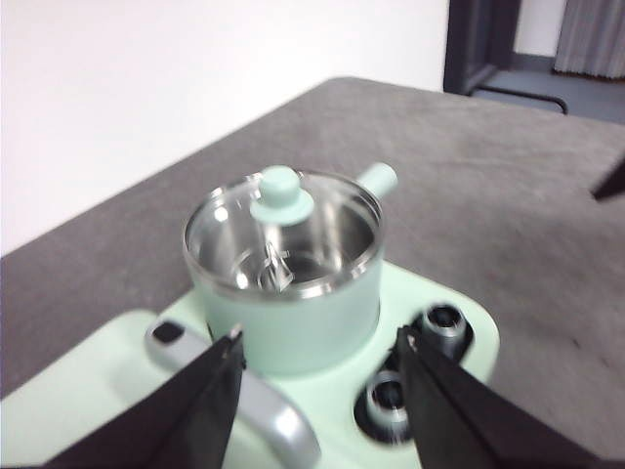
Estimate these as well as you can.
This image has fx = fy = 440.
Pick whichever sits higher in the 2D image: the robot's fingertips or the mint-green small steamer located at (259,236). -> the mint-green small steamer located at (259,236)
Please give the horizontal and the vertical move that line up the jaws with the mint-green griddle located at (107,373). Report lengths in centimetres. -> 15.2 centimeters left and 13.3 centimeters down
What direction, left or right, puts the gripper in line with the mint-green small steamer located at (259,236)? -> left
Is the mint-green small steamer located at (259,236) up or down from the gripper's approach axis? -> down
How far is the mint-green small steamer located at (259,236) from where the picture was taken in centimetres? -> 41.6 centimeters
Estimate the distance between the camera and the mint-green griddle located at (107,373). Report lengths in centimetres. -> 31.8 centimeters
